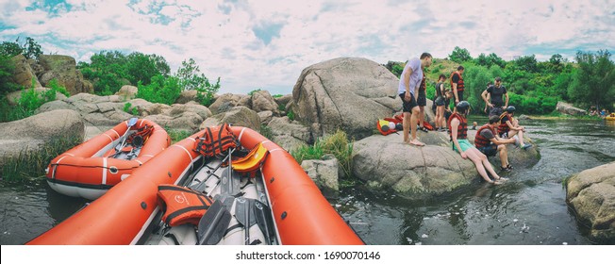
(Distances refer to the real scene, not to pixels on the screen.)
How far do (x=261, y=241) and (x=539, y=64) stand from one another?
5070cm

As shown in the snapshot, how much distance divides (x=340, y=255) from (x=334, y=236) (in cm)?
14

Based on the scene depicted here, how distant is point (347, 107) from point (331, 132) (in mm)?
751

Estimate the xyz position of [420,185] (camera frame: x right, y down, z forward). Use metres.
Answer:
(1.79, 0.85, 4.92)

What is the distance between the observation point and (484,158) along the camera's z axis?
18.0ft

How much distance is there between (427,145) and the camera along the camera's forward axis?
19.0 feet

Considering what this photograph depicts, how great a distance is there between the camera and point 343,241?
7.20 ft

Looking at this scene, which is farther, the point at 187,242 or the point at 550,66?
the point at 550,66

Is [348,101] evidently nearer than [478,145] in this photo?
No

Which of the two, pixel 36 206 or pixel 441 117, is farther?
pixel 441 117

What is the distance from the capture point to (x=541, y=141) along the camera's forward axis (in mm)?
9148

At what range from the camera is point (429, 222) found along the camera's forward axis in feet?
12.6

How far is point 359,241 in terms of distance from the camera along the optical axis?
231 cm

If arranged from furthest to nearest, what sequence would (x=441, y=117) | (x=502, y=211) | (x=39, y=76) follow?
(x=39, y=76) > (x=441, y=117) > (x=502, y=211)

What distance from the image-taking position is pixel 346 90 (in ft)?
26.9

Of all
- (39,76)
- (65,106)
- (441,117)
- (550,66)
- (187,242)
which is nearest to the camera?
(187,242)

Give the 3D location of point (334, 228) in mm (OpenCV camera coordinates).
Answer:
(201, 722, 2316)

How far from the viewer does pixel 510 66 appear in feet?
146

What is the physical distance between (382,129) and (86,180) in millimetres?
5416

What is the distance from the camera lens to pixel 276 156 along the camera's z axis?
4.20 m

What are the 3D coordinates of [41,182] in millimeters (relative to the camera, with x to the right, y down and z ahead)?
(-4655, 882, 5422)

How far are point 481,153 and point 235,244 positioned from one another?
482cm

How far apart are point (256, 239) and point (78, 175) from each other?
3.26m
